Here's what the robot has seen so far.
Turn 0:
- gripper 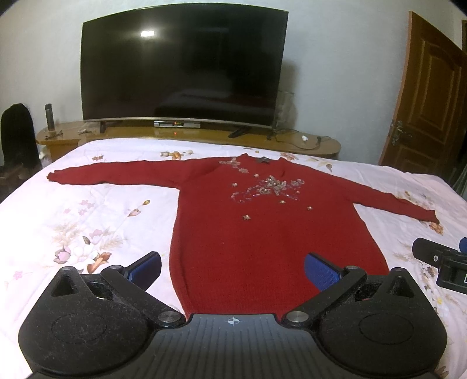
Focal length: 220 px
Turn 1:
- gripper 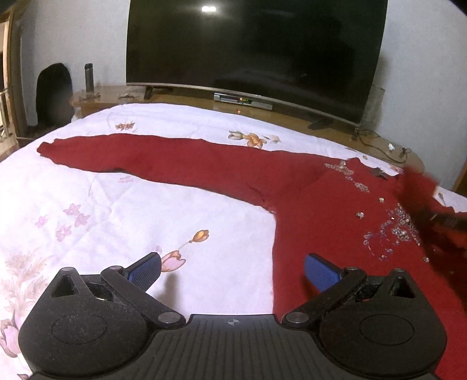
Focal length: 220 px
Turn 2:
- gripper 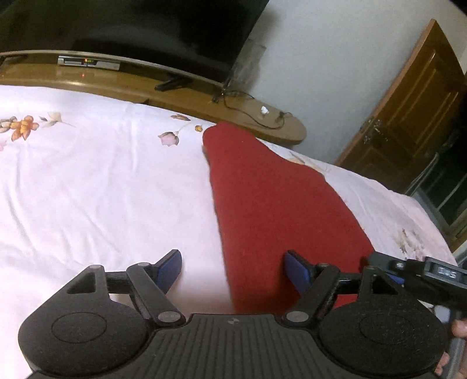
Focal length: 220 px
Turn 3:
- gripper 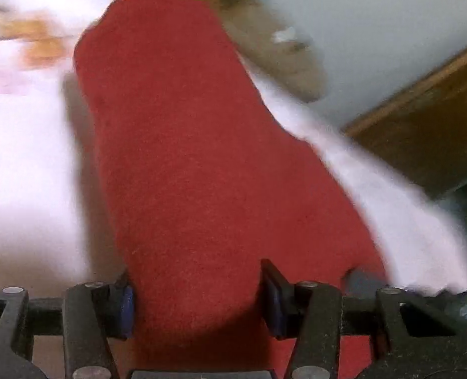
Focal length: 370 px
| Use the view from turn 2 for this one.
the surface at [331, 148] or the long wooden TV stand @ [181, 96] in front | The long wooden TV stand @ [181, 96] |
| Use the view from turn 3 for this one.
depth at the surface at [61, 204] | 7.2 in |
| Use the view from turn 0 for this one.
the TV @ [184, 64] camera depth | 38.5 in |
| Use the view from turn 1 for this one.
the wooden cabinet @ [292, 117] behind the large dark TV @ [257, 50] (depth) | 5.9 in |
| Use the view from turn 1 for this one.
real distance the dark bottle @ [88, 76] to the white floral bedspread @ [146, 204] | 59.7 in |
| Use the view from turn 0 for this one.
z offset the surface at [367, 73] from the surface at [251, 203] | 26.5 in |
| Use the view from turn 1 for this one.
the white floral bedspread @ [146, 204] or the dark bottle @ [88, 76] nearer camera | The white floral bedspread |
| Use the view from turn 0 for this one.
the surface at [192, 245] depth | 14.1 in |
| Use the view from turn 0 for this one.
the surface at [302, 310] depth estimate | 2.6 in |
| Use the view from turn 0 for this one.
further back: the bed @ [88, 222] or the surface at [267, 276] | The bed @ [88, 222] |
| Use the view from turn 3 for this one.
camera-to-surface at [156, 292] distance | 4.9 in |
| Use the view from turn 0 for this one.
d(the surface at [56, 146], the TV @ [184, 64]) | 37.9 in |
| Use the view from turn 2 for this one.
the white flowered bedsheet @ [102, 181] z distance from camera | 7.5 in |
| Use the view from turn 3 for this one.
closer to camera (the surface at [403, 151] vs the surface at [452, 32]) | The surface at [452, 32] |
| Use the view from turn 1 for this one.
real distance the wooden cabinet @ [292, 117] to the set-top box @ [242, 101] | 9.3 in |
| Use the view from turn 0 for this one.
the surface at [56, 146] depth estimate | 41.2 in |
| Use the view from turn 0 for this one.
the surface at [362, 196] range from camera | 22.6 in |
